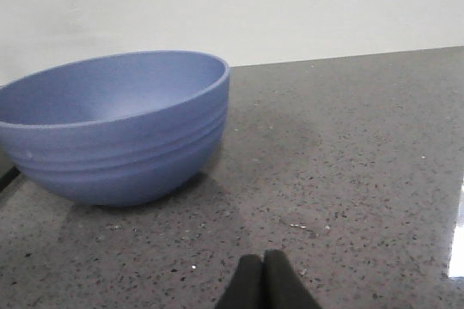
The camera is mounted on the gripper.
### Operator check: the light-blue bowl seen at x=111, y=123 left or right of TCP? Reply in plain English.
Relative to the end effector, the light-blue bowl falls on the left.

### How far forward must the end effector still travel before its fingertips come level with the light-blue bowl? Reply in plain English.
Counting only the direction the gripper points, the light-blue bowl is ahead of the jaw tips by 3.9 inches.

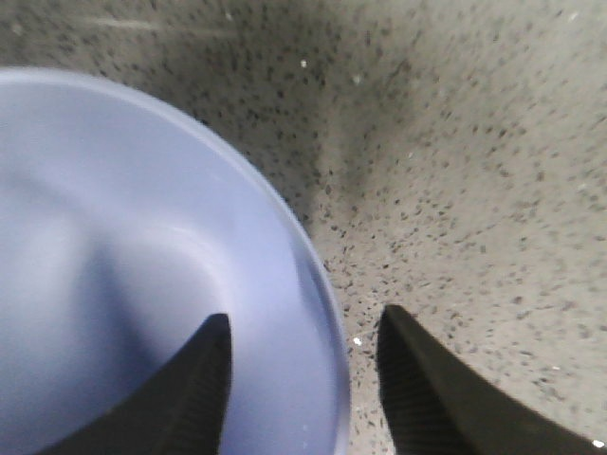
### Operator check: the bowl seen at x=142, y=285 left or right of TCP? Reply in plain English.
Relative to the end effector, the bowl seen at x=142, y=285 falls on the left.

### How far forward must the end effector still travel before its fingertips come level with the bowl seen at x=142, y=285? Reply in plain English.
Counting only the direction the gripper points, the bowl seen at x=142, y=285 is ahead of the jaw tips by 2.2 inches.

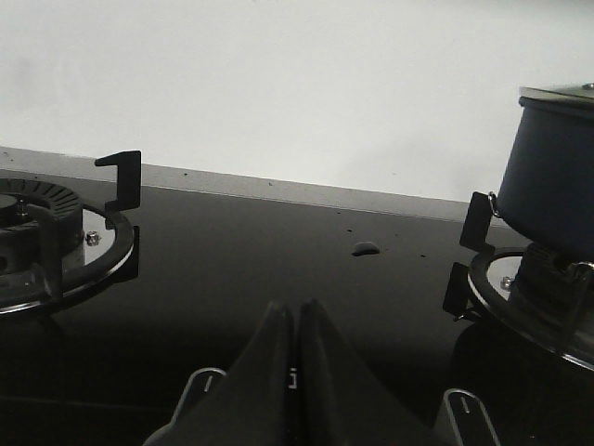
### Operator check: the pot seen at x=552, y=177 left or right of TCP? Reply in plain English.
Relative to the end effector, the pot seen at x=552, y=177 falls on the right.

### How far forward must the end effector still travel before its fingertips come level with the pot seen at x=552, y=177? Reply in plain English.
Counting only the direction the gripper points, the pot seen at x=552, y=177 is ahead of the jaw tips by 6.7 inches.

